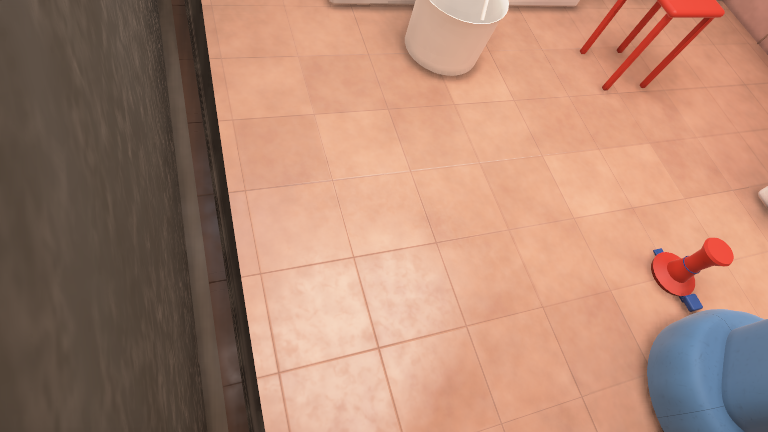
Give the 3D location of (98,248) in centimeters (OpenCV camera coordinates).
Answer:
(-24.7, 2.8, 40.8)

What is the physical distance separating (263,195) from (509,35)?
149.2 centimetres

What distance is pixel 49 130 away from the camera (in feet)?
1.067

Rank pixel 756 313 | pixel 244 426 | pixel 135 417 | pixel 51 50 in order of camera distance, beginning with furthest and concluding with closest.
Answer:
1. pixel 756 313
2. pixel 244 426
3. pixel 135 417
4. pixel 51 50

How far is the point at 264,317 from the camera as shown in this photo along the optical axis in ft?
4.534

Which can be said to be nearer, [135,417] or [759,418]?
[135,417]

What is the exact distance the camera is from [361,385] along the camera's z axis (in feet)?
4.441

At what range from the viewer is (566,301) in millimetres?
1650

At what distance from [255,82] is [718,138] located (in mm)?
2183

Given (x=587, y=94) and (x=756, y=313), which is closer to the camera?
(x=756, y=313)

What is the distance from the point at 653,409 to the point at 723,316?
0.379 meters

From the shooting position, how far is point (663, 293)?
1765mm

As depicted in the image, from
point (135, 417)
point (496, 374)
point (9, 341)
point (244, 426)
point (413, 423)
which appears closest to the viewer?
point (9, 341)

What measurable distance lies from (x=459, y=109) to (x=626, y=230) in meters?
0.827

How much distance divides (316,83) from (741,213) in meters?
1.925

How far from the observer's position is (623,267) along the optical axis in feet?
5.841

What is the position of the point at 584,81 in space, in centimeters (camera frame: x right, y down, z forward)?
(96.5, -64.7, 226.7)

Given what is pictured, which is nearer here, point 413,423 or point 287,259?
point 413,423

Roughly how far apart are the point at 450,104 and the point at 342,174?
2.004 feet

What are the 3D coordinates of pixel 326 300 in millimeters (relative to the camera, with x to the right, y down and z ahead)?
(-177, 260, 1450)

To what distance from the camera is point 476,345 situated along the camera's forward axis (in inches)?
58.80

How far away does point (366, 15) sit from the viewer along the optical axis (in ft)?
6.982

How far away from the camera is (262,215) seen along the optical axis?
1537 millimetres
